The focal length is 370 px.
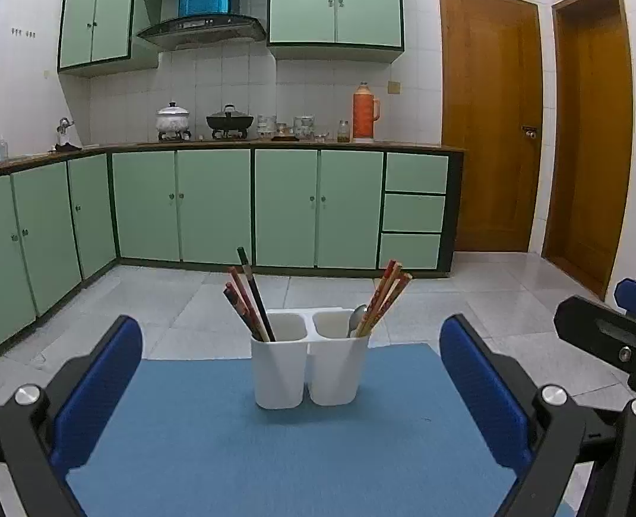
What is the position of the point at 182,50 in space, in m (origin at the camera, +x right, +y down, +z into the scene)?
(-0.959, -1.470, 2.175)

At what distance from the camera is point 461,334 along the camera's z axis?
4.11 inches

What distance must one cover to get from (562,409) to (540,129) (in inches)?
118.92

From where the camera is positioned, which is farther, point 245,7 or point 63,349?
point 245,7

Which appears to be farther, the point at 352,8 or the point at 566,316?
the point at 352,8

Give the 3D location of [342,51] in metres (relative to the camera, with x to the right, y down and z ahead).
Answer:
(0.165, -1.234, 1.951)

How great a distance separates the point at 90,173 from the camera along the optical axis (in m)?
1.75

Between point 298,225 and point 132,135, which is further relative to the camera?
point 132,135

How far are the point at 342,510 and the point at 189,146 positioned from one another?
1.97 meters

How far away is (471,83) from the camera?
2.25 meters

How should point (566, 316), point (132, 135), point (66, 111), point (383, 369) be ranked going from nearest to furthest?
point (566, 316) → point (383, 369) → point (66, 111) → point (132, 135)

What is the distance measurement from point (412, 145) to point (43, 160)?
6.298 ft

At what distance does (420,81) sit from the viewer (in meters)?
2.26

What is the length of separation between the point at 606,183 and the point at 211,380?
264.8 cm

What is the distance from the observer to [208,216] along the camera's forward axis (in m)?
2.05

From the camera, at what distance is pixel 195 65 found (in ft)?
7.26

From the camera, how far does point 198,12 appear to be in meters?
1.83

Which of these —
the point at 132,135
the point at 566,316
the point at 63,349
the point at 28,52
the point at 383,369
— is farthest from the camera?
the point at 132,135

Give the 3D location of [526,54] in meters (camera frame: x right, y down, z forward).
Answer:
(1.648, -1.494, 2.153)

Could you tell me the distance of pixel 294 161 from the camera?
75.99 inches

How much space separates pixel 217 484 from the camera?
1.102 ft

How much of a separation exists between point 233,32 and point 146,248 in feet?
4.84

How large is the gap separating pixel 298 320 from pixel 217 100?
2271 millimetres
